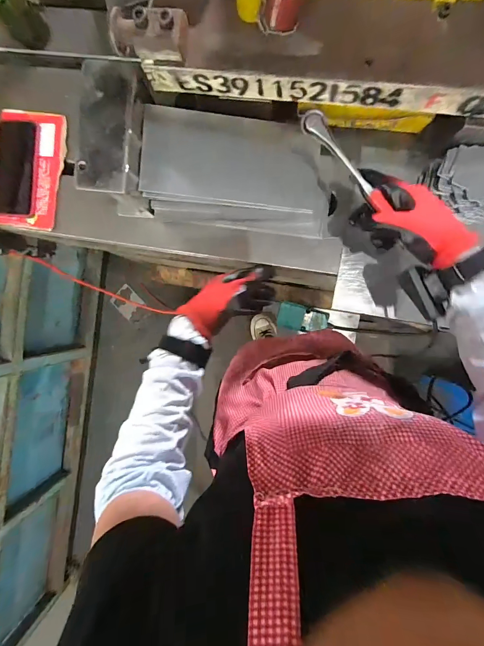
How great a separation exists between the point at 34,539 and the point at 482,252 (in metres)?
1.769

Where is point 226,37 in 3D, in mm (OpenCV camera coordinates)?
(-19, -354, 401)

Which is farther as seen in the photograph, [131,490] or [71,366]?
[71,366]

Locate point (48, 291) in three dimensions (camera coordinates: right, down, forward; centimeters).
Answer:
(-77.5, -12.5, 130.5)

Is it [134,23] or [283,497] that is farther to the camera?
[134,23]

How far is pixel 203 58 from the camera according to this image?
0.411 metres

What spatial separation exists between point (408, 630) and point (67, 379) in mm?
1526

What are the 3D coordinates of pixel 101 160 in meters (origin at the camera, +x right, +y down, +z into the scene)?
(-0.188, -0.218, 0.435)

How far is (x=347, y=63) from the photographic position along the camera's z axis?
40.4 centimetres

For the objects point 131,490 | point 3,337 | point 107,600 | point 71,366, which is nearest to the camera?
point 107,600

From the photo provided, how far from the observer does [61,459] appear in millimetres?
1477

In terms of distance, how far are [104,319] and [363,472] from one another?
1617mm

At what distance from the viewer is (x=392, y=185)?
396 mm

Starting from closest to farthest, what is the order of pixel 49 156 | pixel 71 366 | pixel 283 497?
1. pixel 283 497
2. pixel 49 156
3. pixel 71 366

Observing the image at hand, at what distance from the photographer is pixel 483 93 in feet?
1.252

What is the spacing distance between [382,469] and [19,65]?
86.8 cm

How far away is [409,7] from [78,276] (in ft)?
4.749

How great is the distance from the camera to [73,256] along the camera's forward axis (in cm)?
143.6

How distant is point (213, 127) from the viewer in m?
0.478

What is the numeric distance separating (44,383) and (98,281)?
1.685 feet

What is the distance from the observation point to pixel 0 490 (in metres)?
1.120

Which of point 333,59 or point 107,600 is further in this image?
point 333,59

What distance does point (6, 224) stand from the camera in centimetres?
57.8
